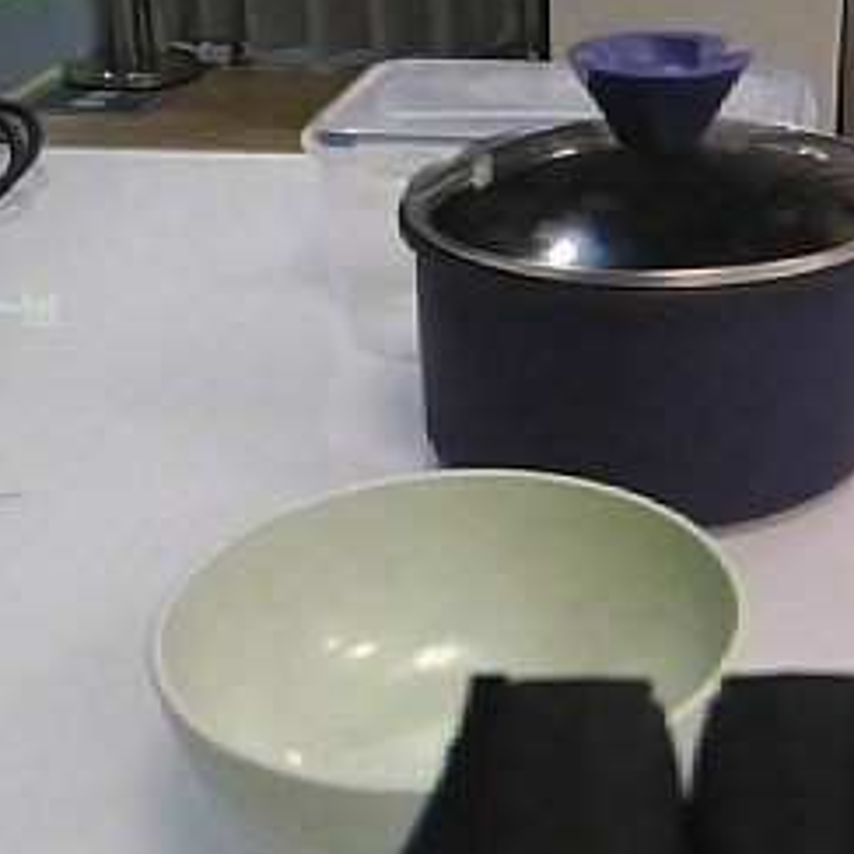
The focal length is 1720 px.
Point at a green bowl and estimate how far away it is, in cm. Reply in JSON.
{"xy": [439, 659], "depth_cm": 46.6}
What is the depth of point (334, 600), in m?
0.458
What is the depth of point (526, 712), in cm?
10.6
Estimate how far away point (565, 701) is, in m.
0.107
